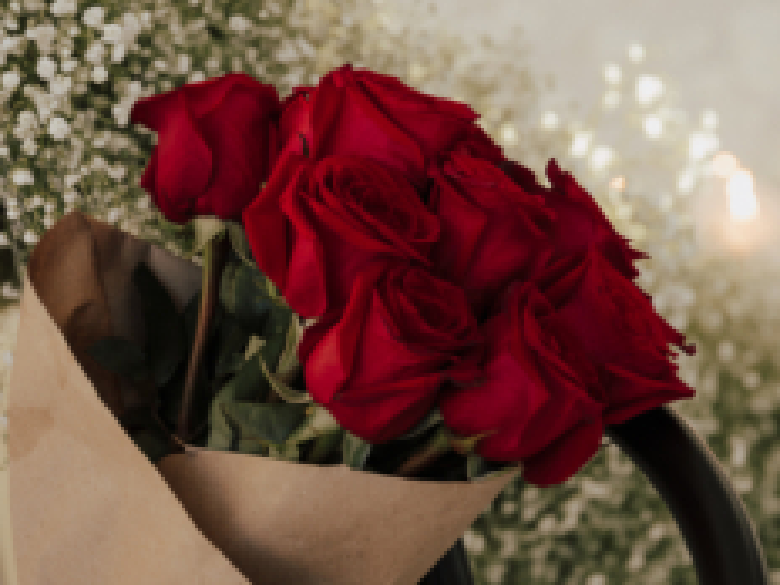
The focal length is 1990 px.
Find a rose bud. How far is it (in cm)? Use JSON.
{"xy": [529, 395], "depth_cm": 62.4}
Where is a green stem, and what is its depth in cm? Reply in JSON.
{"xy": [203, 331], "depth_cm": 73.9}
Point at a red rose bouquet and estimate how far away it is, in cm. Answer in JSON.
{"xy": [243, 482], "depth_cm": 69.2}
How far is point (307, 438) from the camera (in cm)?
69.1
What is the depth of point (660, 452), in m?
0.765
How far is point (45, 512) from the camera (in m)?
0.751
